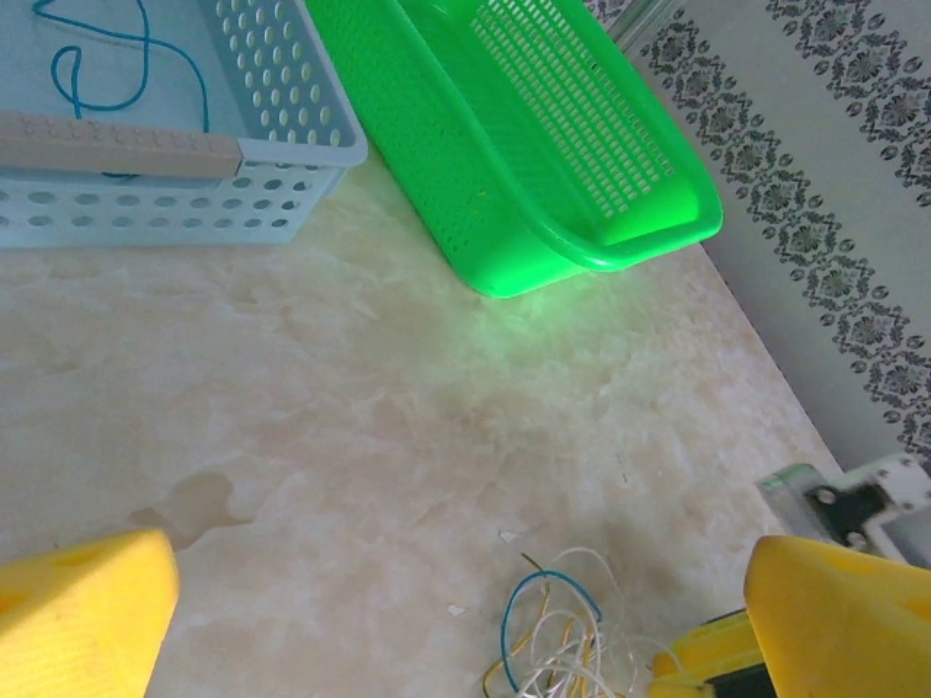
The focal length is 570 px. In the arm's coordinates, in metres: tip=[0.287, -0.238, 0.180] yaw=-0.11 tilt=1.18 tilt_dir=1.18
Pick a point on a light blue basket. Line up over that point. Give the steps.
Light blue basket: pixel (240, 185)
Where the gripper would land: (202, 675)
Error right in the picture ~ -0.047 m, after correcting for the viewing angle (in raw pixels, the point is right of the landing spot)
Error up in the picture ~ 0.181 m
Picture right, in the arm's axes = (cos(yaw), sin(yaw)) = (cos(-0.11), sin(-0.11)) = (0.994, -0.110)
Picture up, in the arm's axes = (-sin(yaw), cos(yaw)) = (0.110, 0.994)
Move = error right * picture right + error up * picture up = -0.047 * (0.994, -0.110) + 0.181 * (0.110, 0.994) = (-0.027, 0.185) m
Goal = tip + move = (0.287, -0.238) + (-0.027, 0.185) = (0.260, -0.053) m
Length of the move = sqrt((-0.027)**2 + 0.185**2) = 0.187 m
Already lined up (within 0.02 m)? 0.187 >= 0.02, so no
